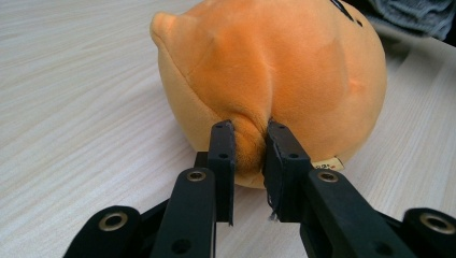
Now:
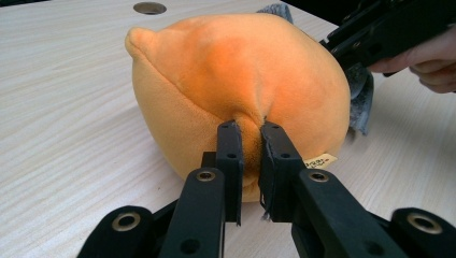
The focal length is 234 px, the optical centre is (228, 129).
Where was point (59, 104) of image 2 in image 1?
[95, 83]
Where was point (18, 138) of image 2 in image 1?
[63, 115]
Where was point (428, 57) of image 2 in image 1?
out of view
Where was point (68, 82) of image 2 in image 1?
[100, 60]
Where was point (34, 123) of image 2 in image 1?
[75, 100]
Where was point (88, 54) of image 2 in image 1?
[115, 32]
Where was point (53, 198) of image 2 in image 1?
[106, 171]
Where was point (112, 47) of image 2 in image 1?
[137, 26]
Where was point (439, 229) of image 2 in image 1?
on the gripper
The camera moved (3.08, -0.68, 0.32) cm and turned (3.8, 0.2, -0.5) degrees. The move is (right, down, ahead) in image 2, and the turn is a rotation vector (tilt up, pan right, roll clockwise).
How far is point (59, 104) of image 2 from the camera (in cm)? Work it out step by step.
In image 1: (95, 83)
Lens distortion: small
With the camera's turn undone = (95, 83) rotated by (-3.8, -0.2, 0.5) degrees = (96, 98)
Disparity in x = 96 - 59 = 37 px
Pixels from centre = 96 - 228 = -132 px
Depth = (focal length × move right - pixels from centre × move ahead) / disparity = (234 × 3.08 - (-132) × 0.32) / 37 = (720.72 - (-42.24)) / 37 = 762.96 / 37 = 20.6 cm
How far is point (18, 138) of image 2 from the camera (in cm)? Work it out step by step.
In image 1: (63, 115)
Lens distortion: small
With the camera's turn undone = (63, 115) rotated by (-3.8, -0.2, 0.5) degrees = (62, 129)
Disparity in x = 62 - 18 = 44 px
Pixels from centre = 62 - 228 = -166 px
Depth = (focal length × move right - pixels from centre × move ahead) / disparity = (234 × 3.08 - (-166) × 0.32) / 44 = (720.72 - (-53.12)) / 44 = 773.84 / 44 = 17.6 cm
